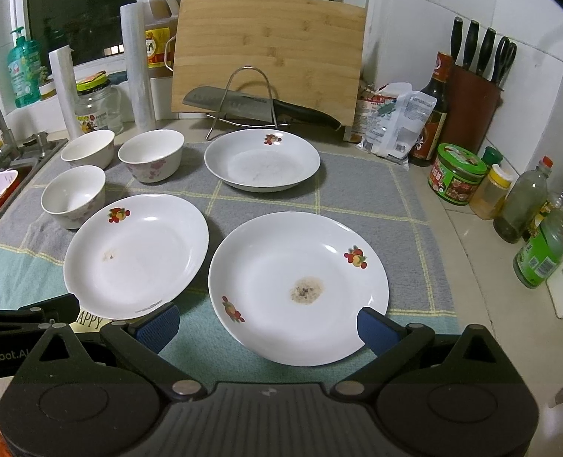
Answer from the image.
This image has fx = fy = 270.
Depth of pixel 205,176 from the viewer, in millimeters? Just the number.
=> 418
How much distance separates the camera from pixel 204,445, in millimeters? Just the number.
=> 36
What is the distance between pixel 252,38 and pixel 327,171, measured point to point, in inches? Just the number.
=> 11.3
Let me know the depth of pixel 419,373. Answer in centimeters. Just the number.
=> 5.6
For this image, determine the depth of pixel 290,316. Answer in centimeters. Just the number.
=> 26.1
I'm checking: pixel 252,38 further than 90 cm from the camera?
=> no
